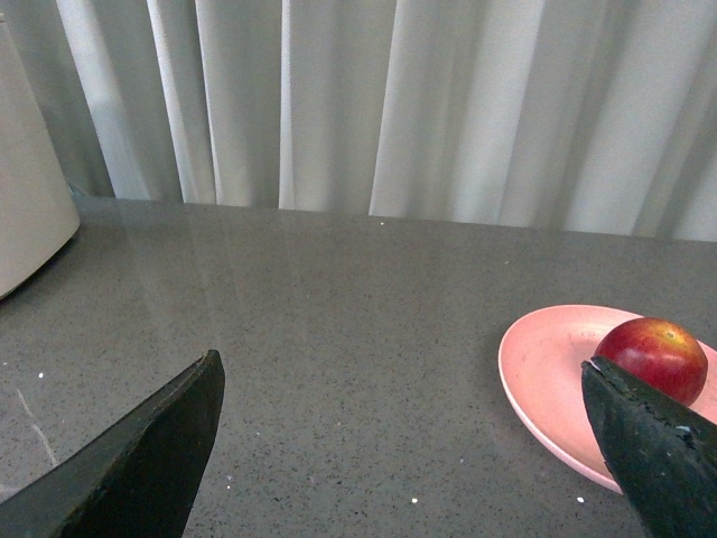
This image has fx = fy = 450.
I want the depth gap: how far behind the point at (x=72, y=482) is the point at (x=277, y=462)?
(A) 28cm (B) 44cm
(A) 28cm
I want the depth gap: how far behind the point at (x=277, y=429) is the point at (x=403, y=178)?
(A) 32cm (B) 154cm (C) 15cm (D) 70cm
(A) 32cm
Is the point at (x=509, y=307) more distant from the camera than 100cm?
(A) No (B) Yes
(A) No
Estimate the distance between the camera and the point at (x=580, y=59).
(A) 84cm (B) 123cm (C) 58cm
(C) 58cm
